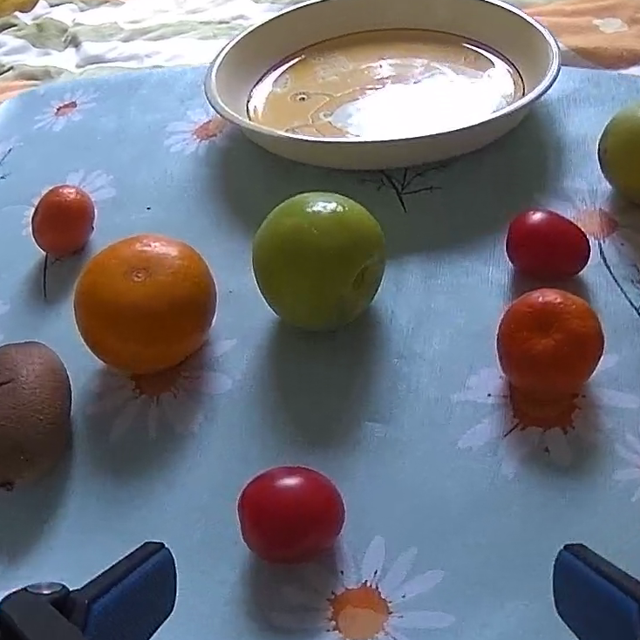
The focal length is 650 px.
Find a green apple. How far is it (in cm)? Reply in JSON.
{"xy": [320, 248], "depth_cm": 23.1}
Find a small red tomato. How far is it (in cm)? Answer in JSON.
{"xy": [291, 516], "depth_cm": 19.6}
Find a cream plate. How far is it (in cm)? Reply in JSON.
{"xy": [398, 76], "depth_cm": 36.1}
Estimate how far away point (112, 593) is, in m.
0.103
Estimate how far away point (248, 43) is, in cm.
36.5
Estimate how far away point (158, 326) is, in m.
0.236
